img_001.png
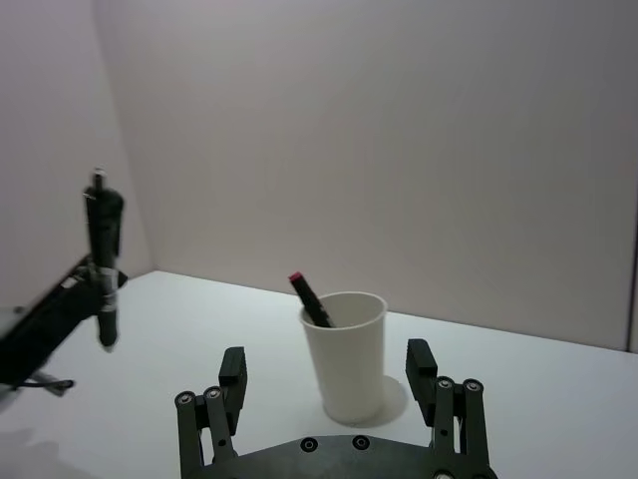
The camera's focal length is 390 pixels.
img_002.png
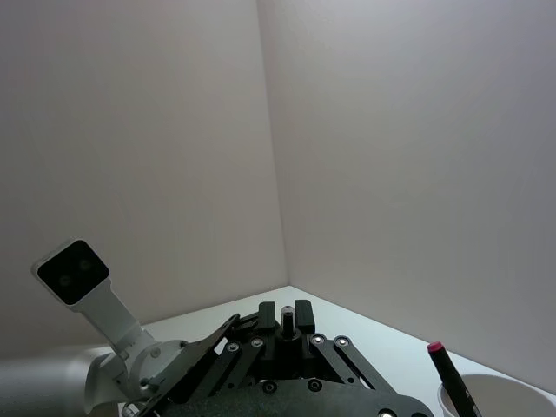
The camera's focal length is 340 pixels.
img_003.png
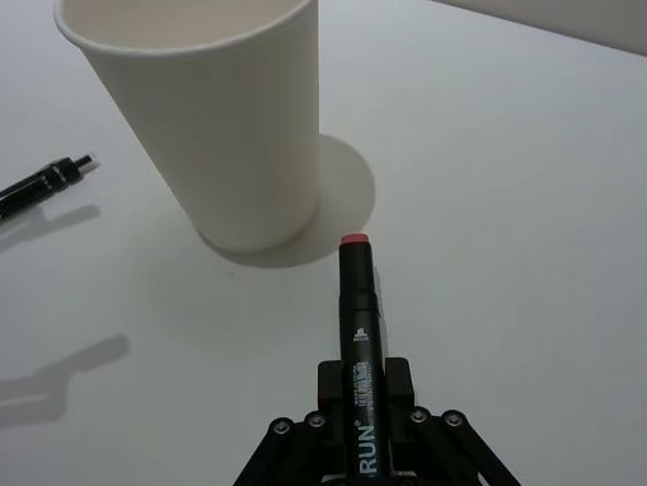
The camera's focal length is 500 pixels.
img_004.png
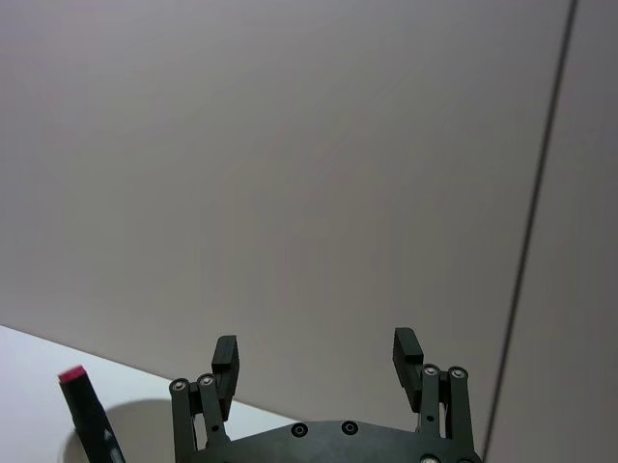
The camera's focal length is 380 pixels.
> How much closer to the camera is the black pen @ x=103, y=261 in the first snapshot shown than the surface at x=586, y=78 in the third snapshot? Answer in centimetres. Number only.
12.2
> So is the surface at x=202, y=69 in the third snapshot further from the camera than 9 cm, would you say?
yes
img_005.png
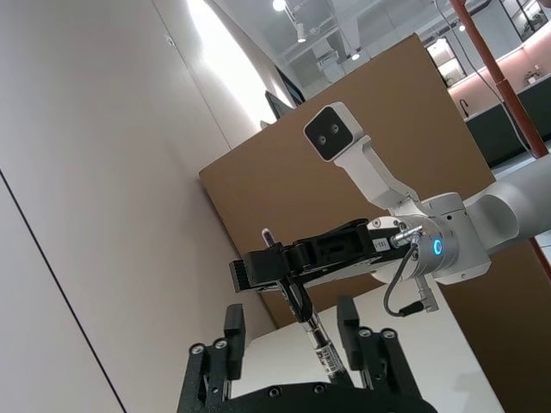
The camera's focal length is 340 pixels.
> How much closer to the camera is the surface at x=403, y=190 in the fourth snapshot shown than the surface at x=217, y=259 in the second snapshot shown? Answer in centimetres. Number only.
48.5
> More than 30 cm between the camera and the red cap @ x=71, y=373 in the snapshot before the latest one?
no
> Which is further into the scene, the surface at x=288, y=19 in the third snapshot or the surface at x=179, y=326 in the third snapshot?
surface at x=179, y=326 in the third snapshot
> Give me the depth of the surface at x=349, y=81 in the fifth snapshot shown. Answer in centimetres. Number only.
68.1
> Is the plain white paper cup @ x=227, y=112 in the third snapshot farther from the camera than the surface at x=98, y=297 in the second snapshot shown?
no
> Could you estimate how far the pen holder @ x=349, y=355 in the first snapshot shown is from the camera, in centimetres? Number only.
36.2
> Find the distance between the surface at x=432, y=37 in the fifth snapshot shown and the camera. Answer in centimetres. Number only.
304.0
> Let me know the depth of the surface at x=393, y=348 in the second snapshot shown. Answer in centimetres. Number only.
58.7
